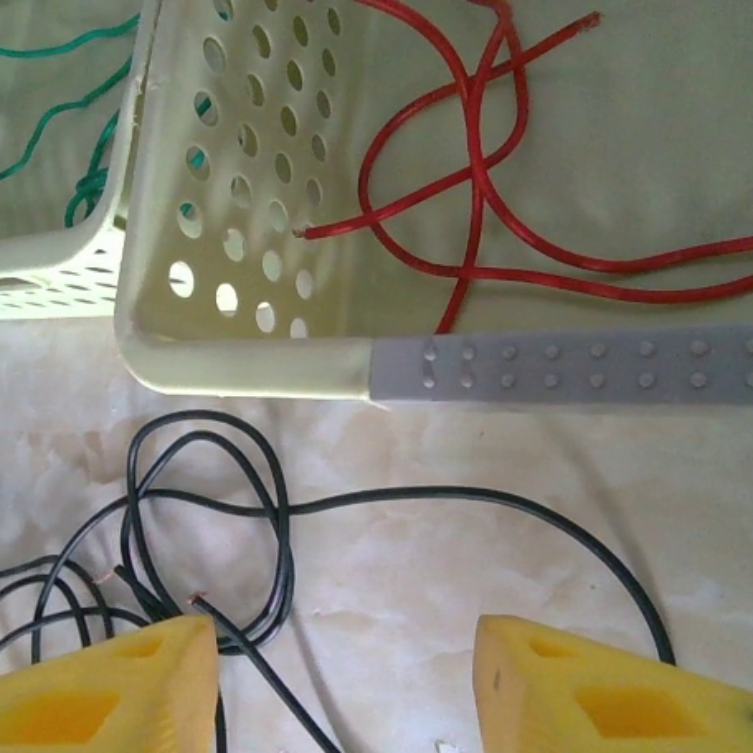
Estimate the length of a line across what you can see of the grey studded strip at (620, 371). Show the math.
Actual size ≈ 1.0 cm
Opposite edges: (620, 331), (620, 403)
Size in the image = 403 − 331 = 72 px
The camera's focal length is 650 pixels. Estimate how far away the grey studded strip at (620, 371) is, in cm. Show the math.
Depth = focal length × actual size / size in the image = 650 × 1.0 / 72 = 9.0 cm
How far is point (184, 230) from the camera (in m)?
0.154
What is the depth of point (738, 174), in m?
0.161
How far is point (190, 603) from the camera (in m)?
0.221
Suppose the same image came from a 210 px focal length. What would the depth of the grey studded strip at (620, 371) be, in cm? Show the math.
Depth = focal length × actual size / size in the image = 210 × 1.0 / 72 = 2.9 cm
